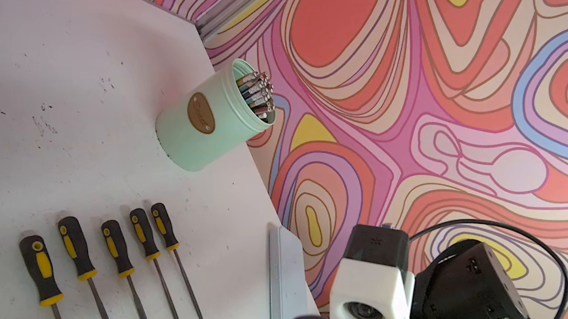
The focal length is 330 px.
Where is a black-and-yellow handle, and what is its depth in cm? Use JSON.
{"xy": [34, 251], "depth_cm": 29.6}
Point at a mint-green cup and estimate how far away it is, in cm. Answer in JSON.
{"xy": [207, 125], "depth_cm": 47.6}
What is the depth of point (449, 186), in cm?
67.2
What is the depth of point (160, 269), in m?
0.411
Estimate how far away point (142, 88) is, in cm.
51.5
